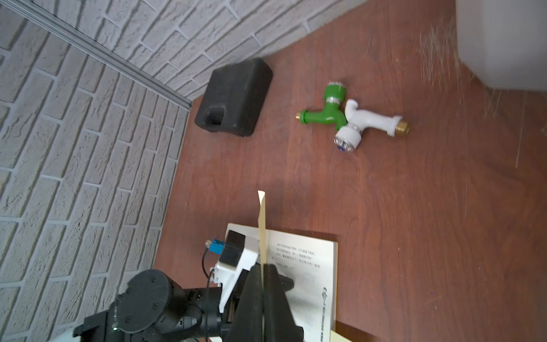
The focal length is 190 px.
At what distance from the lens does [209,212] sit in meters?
0.563

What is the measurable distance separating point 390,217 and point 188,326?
1.036ft

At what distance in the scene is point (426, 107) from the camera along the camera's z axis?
0.286m

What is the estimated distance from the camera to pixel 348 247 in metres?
0.302

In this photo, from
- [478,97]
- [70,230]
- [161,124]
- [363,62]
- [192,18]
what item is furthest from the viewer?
[161,124]

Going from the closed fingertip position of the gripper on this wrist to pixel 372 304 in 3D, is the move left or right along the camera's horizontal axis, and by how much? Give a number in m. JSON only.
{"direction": "right", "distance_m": 0.149}

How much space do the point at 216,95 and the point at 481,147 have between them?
0.573 metres

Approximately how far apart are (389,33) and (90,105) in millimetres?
867

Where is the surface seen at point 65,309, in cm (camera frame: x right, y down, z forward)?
(-58.9, 39.3, 56.8)

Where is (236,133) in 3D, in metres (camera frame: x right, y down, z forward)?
(-0.077, -0.087, 0.521)

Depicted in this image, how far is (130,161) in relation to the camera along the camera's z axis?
71.7 cm

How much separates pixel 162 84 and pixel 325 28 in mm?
683

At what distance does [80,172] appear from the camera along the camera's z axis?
61.1cm

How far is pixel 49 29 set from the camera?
22.88 inches

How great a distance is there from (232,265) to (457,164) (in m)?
0.319

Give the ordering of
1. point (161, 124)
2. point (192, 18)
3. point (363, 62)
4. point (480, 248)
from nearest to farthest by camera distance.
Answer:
1. point (480, 248)
2. point (363, 62)
3. point (192, 18)
4. point (161, 124)

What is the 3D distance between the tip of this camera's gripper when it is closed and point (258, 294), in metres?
0.023

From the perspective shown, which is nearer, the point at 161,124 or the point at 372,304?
the point at 372,304

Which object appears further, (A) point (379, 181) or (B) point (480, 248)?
(A) point (379, 181)

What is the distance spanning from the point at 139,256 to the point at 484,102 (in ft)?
3.169

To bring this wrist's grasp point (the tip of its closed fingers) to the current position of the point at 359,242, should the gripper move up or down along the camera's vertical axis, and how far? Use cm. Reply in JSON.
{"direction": "down", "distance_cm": 5.6}

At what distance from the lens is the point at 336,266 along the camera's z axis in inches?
11.99

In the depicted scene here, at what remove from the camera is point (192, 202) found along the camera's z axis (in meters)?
0.641

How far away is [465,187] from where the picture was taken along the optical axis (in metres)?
0.238

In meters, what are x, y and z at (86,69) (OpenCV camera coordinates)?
(-0.597, -0.308, 0.642)

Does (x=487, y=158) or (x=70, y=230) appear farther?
(x=70, y=230)

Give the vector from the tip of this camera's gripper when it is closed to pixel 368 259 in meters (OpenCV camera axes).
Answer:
(0.152, 0.075, 0.186)
